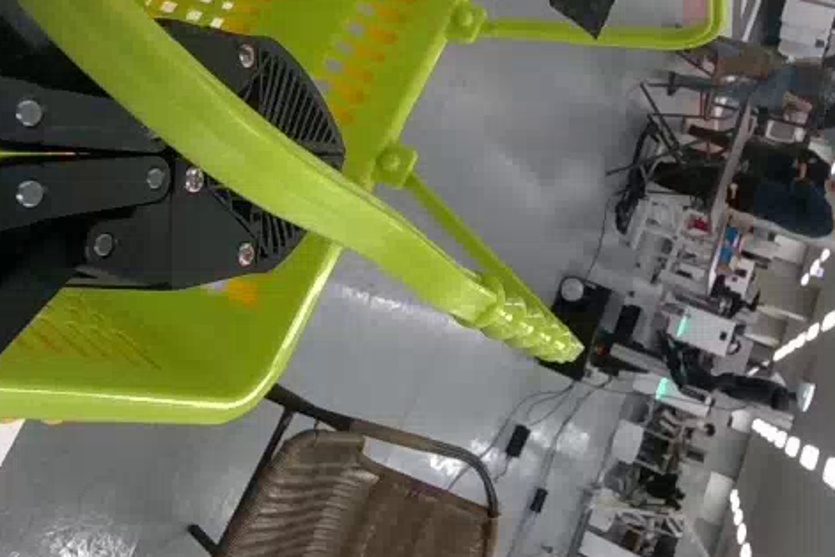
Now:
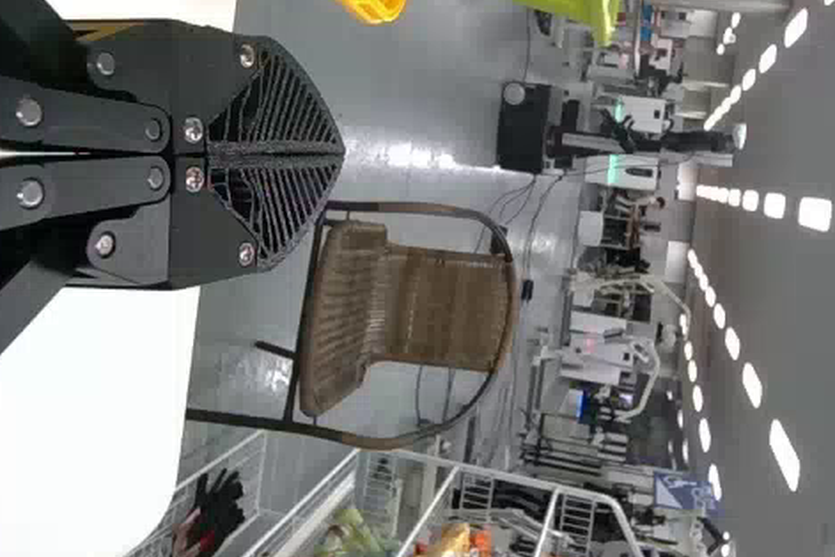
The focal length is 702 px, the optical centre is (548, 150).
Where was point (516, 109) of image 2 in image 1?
[570, 306]
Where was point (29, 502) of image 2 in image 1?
out of view
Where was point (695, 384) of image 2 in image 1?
out of view
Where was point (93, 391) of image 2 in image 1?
out of view
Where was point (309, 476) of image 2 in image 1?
out of view
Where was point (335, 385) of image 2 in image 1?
out of view
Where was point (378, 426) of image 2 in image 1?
out of view
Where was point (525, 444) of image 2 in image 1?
out of view
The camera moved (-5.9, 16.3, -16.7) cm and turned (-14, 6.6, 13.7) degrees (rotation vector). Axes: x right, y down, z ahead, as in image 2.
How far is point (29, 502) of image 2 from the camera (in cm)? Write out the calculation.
Match in image 1: out of view, so can't triangulate
Estimated depth ≈ 47.2 cm
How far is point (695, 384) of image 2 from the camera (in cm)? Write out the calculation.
Match in image 1: out of view, so can't triangulate
Estimated depth ≈ 858.9 cm
